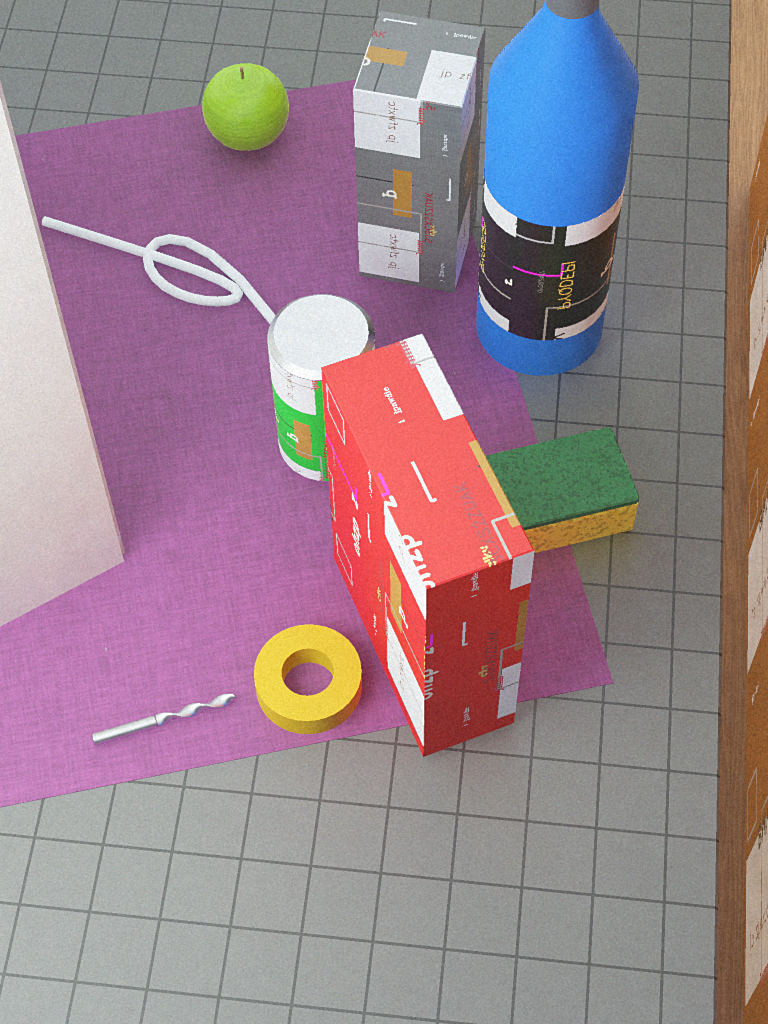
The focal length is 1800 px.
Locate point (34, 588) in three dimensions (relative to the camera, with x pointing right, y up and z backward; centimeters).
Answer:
(-21.8, -4.8, -112.6)

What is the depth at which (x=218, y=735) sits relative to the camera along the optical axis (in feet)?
3.595

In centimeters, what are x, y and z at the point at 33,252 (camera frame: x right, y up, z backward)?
(-17.4, 12.9, -89.5)

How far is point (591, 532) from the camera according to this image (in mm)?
1155

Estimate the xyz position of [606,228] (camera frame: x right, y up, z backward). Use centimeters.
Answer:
(13.9, 17.7, -112.4)

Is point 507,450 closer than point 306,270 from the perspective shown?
Yes

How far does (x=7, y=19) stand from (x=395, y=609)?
0.675 meters

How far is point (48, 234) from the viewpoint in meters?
1.304

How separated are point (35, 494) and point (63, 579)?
101mm

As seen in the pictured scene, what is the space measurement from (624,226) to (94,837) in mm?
578

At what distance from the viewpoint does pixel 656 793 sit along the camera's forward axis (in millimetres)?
1073

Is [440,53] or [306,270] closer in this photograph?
[440,53]

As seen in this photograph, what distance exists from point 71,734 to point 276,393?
0.245 metres

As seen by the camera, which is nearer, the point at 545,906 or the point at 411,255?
the point at 545,906

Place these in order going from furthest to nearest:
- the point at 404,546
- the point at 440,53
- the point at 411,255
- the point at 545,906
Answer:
1. the point at 411,255
2. the point at 440,53
3. the point at 545,906
4. the point at 404,546

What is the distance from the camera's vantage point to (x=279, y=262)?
1288 millimetres

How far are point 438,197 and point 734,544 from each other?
2.882 ft

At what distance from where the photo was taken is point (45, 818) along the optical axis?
3.509 ft

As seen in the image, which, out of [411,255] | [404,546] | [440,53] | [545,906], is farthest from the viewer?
[411,255]

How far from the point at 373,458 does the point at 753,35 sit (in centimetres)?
161.2

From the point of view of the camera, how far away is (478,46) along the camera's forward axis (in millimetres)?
1142

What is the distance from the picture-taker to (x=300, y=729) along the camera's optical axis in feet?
3.576

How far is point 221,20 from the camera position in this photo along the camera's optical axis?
1.418m
